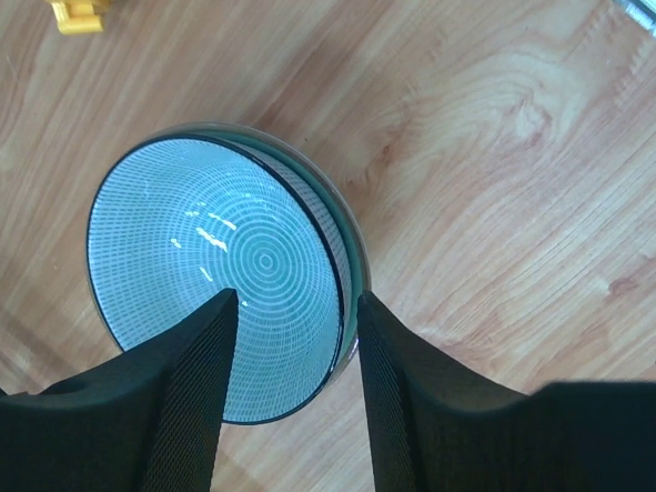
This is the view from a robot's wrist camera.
The teal bowl located at 193,240 is less than 0.09 m from camera, true? Yes or no?
No.
nearer the camera? the surface at 274,219 or the surface at 312,220
Pretty sure it's the surface at 312,220.
I'd like the distance from the camera to the surface at 461,117.
Estimated at 0.210 m.
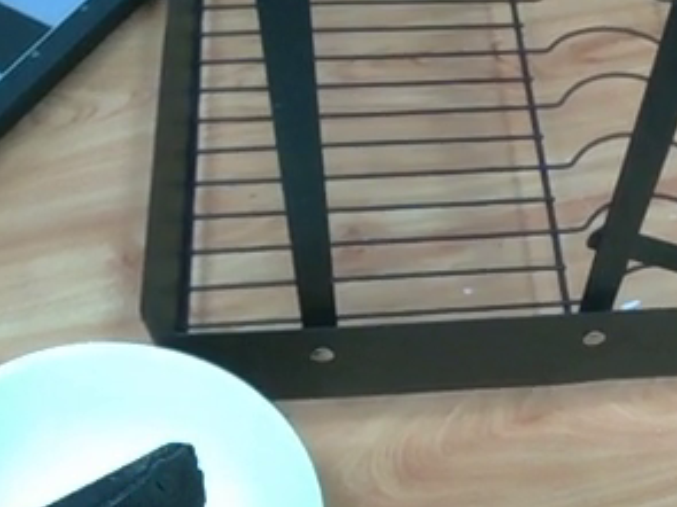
The white bowl located at 37,437 is less than 0.1 m from camera, true? Yes or no?
No.
nearer the camera? the surface at 331,354 or the surface at 306,24
Pretty sure it's the surface at 306,24.
I'd like the distance from the camera to the surface at 226,159.
Estimated at 0.469 m.
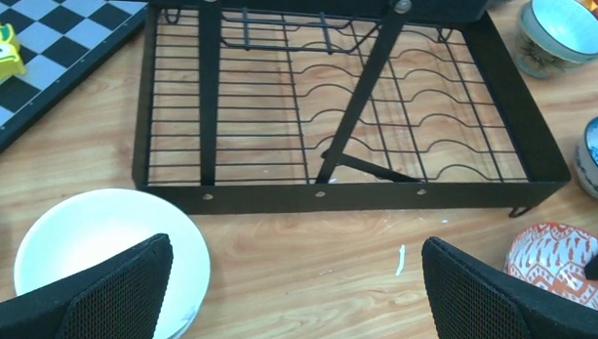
The white bowl located at 105,242 is less than 0.44 m from camera, true? Yes or no?
Yes.
nearer the camera? the surface at 328,320 or the surface at 66,303
Pretty sure it's the surface at 66,303.
I'd like the distance from the camera to the surface at 387,159.
Estimated at 0.456 m.
